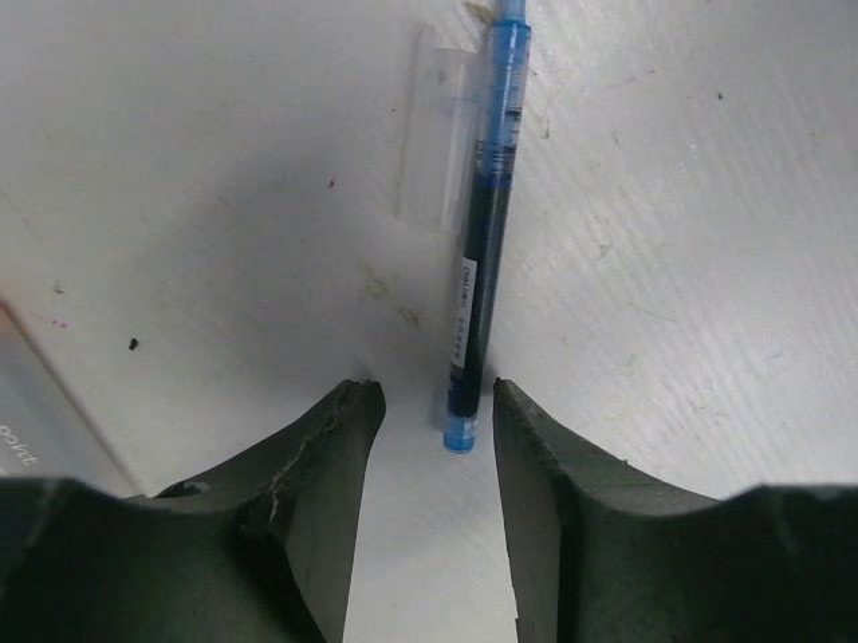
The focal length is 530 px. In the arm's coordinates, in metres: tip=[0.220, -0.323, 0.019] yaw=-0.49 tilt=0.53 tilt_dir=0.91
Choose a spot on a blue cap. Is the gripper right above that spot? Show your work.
Blue cap: pixel (460, 434)
Going straight down, the gripper lands at: (429, 385)
Offset right in the image ≈ 0.008 m
Offset up in the image ≈ -0.014 m
Image right, in the arm's axes = (cos(yaw), sin(yaw)) = (cos(-0.49), sin(-0.49)) = (0.882, -0.471)
Image up, in the arm's axes = (-sin(yaw), cos(yaw)) = (0.471, 0.882)
Move = offset right * image right + offset up * image up = 0.008 * (0.882, -0.471) + (-0.014) * (0.471, 0.882) = (0.000, -0.016) m
New position = tip + move = (0.220, -0.323) + (0.000, -0.016) = (0.220, -0.339) m
Distance to move = sqrt(0.000^2 + (-0.016)^2) = 0.016 m
Lined up (within 0.02 m)? 0.016 < 0.02, so yes
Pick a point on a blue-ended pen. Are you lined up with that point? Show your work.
Blue-ended pen: pixel (511, 32)
Going straight down, the gripper lands at: (429, 385)
Offset right in the image ≈ 0.017 m
Offset up in the image ≈ 0.089 m
Image right, in the arm's axes = (cos(yaw), sin(yaw)) = (cos(-0.49), sin(-0.49)) = (0.882, -0.471)
Image up, in the arm's axes = (-sin(yaw), cos(yaw)) = (0.471, 0.882)
Move = offset right * image right + offset up * image up = 0.017 * (0.882, -0.471) + 0.089 * (0.471, 0.882) = (0.057, 0.070) m
New position = tip + move = (0.220, -0.323) + (0.057, 0.070) = (0.277, -0.253) m
Distance to move = sqrt(0.057^2 + 0.070^2) = 0.090 m
Lined up (within 0.02 m)? 0.090 >= 0.02, so no
